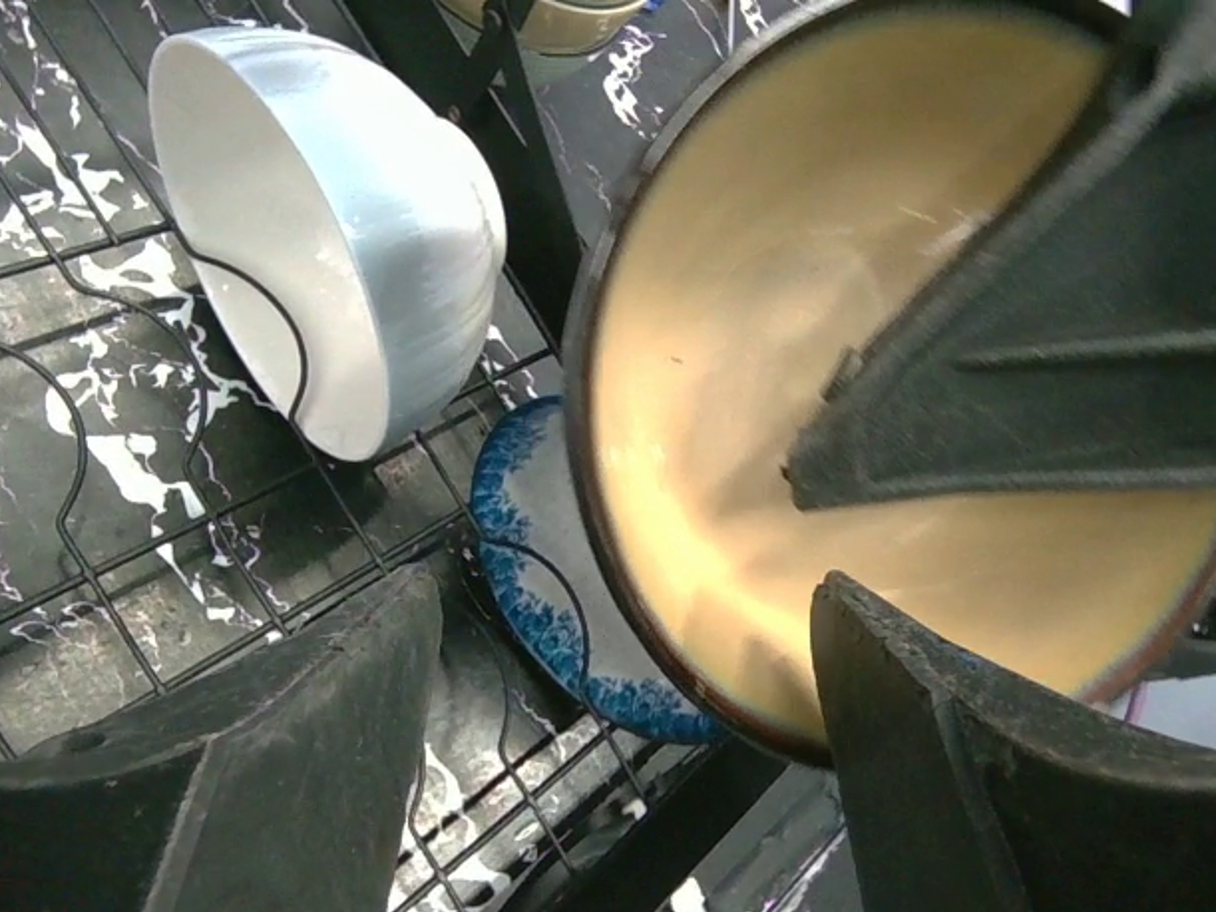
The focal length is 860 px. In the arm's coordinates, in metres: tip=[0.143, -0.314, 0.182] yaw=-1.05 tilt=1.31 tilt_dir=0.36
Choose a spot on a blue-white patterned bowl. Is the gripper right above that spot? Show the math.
Blue-white patterned bowl: pixel (524, 506)
Where the gripper would land: (621, 588)
Error right in the picture ≈ 0.040 m, ignoring height (the point only appears left of the landing spot because of the viewpoint)
Error up in the picture ≈ 0.067 m
Picture right, in the arm's axes = (cos(yaw), sin(yaw)) = (cos(-1.05), sin(-1.05)) = (0.498, -0.867)
Picture up, in the arm's axes = (-sin(yaw), cos(yaw)) = (0.867, 0.498)
Move = error right × picture right + error up × picture up = 0.040 × (0.498, -0.867) + 0.067 × (0.867, 0.498) = (0.078, -0.001) m
Target = tip + move = (0.143, -0.314) + (0.078, -0.001) = (0.221, -0.315) m
Length of the move = √(0.078² + (-0.001)²) = 0.078 m
Lined up (within 0.02 m)? 0.078 ≥ 0.02, so no
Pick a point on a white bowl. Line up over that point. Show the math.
White bowl: pixel (331, 190)
Where the gripper would land: (621, 588)
Error right in the picture ≈ -0.052 m
Error up in the picture ≈ 0.092 m
Picture right, in the arm's axes = (cos(yaw), sin(yaw)) = (cos(-1.05), sin(-1.05)) = (0.498, -0.867)
Picture up, in the arm's axes = (-sin(yaw), cos(yaw)) = (0.867, 0.498)
Move = error right × picture right + error up × picture up = -0.052 × (0.498, -0.867) + 0.092 × (0.867, 0.498) = (0.054, 0.091) m
Target = tip + move = (0.143, -0.314) + (0.054, 0.091) = (0.197, -0.223) m
Length of the move = √(0.054² + 0.091²) = 0.106 m
Lined up to begin with (within 0.02 m)? 0.106 ≥ 0.02, so no
